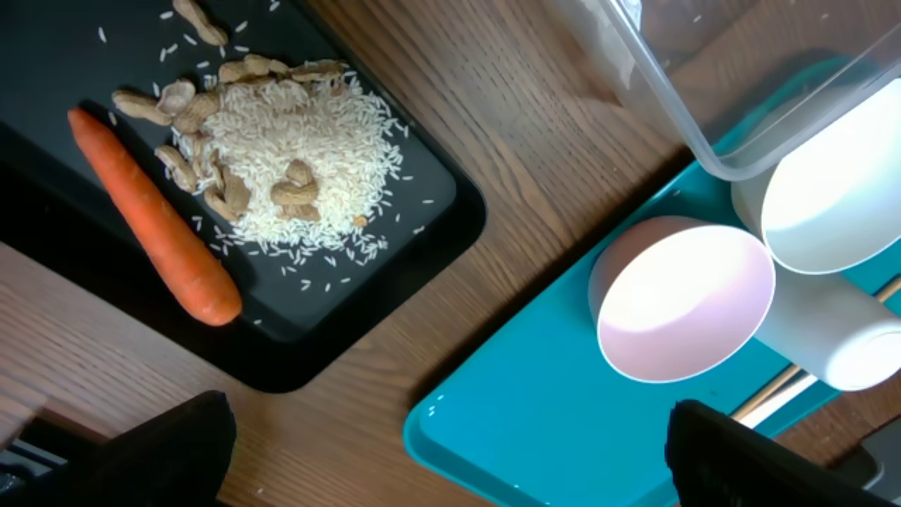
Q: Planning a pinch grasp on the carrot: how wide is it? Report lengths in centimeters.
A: 2.4 centimetres.
